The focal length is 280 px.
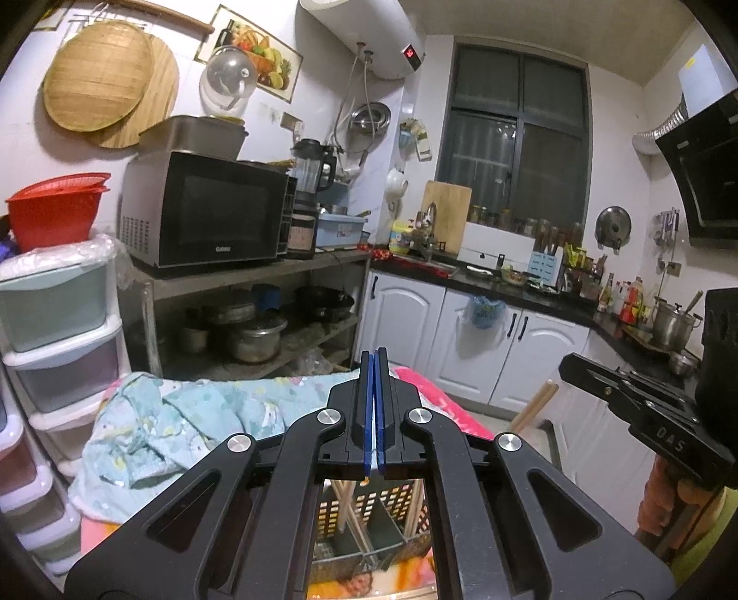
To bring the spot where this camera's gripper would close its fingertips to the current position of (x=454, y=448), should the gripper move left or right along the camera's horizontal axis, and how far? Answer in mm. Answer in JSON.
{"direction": "right", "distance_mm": 22}

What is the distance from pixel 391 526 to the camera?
0.779 ft

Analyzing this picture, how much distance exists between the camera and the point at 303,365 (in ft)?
3.829

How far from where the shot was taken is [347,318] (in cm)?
150.0

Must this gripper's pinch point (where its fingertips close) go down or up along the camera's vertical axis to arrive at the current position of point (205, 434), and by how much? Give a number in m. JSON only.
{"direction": "down", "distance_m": 0.197}

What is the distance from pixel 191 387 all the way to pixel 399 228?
5.550 feet

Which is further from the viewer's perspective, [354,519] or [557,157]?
[557,157]

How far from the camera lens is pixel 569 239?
1.555 m

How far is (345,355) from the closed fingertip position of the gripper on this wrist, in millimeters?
1506

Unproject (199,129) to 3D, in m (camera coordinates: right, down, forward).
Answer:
(-0.380, -0.371, 0.477)

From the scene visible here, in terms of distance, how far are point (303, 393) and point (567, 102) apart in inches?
100.47

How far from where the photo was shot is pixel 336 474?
66 millimetres

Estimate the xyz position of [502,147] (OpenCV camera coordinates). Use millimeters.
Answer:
(999, -1100, 1764)

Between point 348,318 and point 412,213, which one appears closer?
point 348,318

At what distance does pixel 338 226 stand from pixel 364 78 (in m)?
0.983

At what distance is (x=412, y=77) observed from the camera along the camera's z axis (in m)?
1.583

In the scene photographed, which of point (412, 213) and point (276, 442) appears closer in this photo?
point (276, 442)

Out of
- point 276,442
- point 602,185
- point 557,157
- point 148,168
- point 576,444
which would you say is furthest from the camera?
point 557,157

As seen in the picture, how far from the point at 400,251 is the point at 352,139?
824 mm

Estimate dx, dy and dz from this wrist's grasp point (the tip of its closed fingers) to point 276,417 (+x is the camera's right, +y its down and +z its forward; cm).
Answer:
(-16.3, 18.4, 32.3)

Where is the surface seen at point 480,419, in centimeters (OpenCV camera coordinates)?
(63.7, 71.4, 142.0)

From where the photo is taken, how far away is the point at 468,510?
1.71 inches

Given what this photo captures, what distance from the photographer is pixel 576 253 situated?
1.476 meters

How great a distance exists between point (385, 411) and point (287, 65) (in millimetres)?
1495

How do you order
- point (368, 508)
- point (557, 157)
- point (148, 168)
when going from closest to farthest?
point (368, 508) < point (148, 168) < point (557, 157)

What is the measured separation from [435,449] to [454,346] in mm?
1464

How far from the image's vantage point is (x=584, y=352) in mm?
1140
